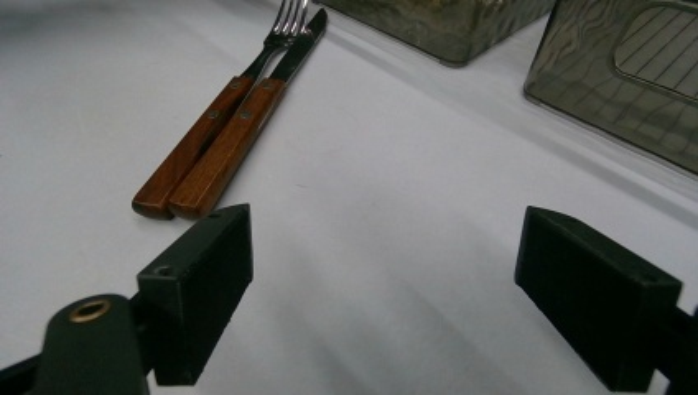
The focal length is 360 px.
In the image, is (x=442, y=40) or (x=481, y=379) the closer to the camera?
(x=481, y=379)

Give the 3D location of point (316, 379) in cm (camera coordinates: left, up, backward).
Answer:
(1.0, -5.7, -11.2)

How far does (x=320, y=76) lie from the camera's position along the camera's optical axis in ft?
0.713

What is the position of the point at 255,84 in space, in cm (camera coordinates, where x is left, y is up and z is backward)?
(5.4, 6.7, -20.8)

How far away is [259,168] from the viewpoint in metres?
0.170

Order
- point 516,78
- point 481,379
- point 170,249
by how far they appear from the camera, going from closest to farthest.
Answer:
point 170,249 < point 481,379 < point 516,78

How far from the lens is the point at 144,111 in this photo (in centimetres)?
20.1

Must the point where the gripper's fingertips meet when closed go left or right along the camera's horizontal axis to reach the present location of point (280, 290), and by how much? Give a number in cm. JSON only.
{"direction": "left", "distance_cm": 3.4}

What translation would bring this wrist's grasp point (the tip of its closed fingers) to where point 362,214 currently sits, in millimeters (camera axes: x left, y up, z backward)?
(3, 2, -39)

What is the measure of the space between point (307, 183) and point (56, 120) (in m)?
0.152

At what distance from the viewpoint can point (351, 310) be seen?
126 mm

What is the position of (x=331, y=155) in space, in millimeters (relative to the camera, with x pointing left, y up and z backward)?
(8, 21, -174)

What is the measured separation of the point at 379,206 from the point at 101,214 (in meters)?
0.121

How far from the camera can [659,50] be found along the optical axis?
146mm

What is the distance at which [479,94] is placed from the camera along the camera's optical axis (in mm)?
203

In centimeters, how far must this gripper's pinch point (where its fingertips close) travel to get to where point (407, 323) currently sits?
3.8

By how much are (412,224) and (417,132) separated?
0.191 ft

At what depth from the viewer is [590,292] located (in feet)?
0.237

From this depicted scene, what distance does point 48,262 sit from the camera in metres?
0.140

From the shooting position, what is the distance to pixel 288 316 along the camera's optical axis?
4.91 inches

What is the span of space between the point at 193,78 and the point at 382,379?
7.93 inches

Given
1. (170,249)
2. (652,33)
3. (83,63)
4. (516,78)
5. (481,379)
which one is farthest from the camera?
(83,63)

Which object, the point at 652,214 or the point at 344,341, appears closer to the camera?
the point at 344,341

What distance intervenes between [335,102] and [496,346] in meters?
0.144

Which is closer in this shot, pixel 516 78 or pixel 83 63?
pixel 516 78

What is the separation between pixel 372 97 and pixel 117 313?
0.561 ft

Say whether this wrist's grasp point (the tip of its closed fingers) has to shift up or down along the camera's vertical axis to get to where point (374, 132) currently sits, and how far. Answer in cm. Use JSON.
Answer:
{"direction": "up", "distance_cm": 4.2}
